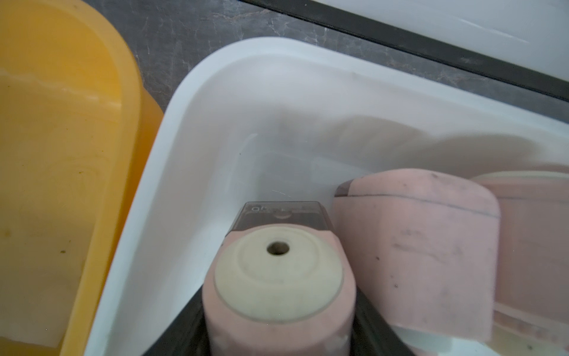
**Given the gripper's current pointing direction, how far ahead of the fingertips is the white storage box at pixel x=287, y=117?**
7.7 centimeters ahead.

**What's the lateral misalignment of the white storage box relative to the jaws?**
0.5 centimeters to the right or so.

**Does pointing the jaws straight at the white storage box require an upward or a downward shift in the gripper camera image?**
Head up to aim at the white storage box.

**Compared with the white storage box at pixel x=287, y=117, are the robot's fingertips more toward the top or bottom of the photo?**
The robot's fingertips are closer to the bottom edge than the white storage box at pixel x=287, y=117.

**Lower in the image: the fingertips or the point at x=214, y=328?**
In the image, the point at x=214, y=328 appears lower than the fingertips.

